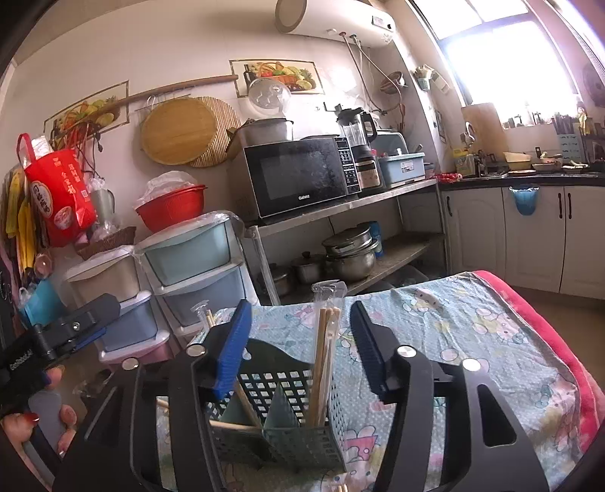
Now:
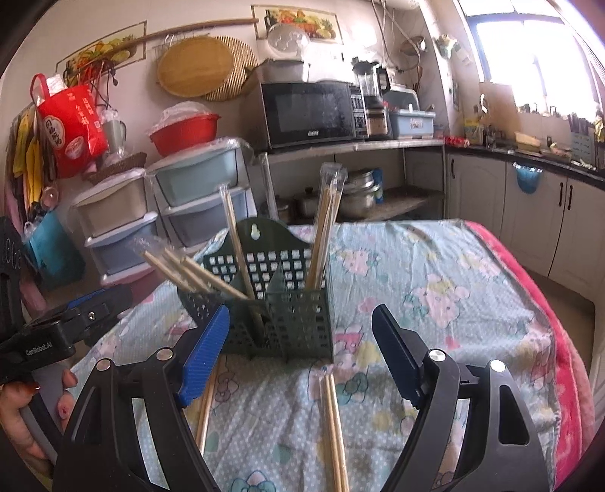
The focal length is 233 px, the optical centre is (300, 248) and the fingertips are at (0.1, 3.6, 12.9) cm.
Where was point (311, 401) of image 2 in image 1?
out of view
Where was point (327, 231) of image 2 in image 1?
[328, 358]
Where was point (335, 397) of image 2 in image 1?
out of view
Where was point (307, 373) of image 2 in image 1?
[319, 484]
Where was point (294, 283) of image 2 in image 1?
[296, 399]
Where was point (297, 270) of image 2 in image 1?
[298, 388]
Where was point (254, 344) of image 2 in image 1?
[260, 459]
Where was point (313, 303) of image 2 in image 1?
[318, 436]
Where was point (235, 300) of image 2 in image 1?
[232, 432]
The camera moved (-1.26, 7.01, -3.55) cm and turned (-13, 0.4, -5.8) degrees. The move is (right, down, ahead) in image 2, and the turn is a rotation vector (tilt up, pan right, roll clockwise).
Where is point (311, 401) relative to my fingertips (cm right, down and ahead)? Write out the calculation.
Same point in image 1: out of view, so can't triangulate
Depth ≈ 20.2 cm
Right of the camera ≈ 1.2 cm
Down from the camera ≈ 15.6 cm
From the fingertips = (right, down, depth) − fingertips = (1.2, 15.6, 20.2) − (0.1, 3.6, 12.9) = (1.1, 12.0, 7.3) cm
Would closing now pinch that exact spot? no
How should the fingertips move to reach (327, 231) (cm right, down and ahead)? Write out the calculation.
Same point in image 1: (328, 358)
Lens distortion: too large to triangulate
Depth ≈ 23.9 cm
Right of the camera = (x − centre x) × depth / focal length = (327 − 300) × 23.9 / 233 = 2.8 cm
Down from the camera = (y − centre y) × depth / focal length = (231 − 248) × 23.9 / 233 = -1.7 cm
From the fingertips = (right, down, depth) − fingertips = (2.8, -1.7, 23.9) − (0.1, 3.6, 12.9) = (2.7, -5.3, 11.0) cm
Would closing now pinch that exact spot? no
